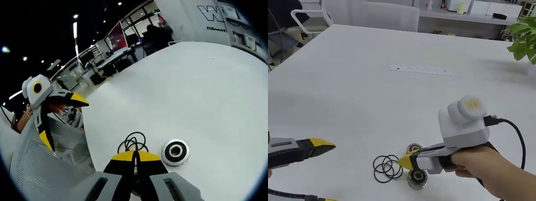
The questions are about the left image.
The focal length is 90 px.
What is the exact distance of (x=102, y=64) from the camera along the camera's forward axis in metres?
0.565

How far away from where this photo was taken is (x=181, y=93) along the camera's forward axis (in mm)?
208

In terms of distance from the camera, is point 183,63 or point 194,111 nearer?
point 194,111

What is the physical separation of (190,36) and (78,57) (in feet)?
14.590

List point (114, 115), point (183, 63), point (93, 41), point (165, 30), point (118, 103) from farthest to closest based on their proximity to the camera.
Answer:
point (93, 41)
point (165, 30)
point (183, 63)
point (118, 103)
point (114, 115)

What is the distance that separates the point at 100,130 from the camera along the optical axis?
0.745 feet

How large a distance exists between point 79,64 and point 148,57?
14.026 feet

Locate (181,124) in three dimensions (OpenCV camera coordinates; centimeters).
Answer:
(8.8, 4.4, 14.8)

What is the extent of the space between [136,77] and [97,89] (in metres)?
0.254

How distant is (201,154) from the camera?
3.62 inches

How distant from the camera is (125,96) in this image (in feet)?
1.000

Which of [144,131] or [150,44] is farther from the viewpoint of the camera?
[150,44]

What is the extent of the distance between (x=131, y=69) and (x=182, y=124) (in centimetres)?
43.8

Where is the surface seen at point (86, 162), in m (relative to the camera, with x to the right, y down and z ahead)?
(-0.119, 0.151, 0.164)

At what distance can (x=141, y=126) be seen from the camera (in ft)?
0.610

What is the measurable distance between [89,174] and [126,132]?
0.137 m

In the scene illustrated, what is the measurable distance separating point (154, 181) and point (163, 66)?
0.410 metres

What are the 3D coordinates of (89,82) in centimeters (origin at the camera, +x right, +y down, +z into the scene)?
(-166.0, -67.6, 304.8)

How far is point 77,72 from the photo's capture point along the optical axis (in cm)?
364.8

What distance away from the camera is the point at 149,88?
28.2 centimetres

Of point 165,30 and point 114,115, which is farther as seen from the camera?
point 165,30

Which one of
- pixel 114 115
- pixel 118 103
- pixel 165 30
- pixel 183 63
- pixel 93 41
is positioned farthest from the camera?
pixel 93 41

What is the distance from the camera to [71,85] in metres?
3.697
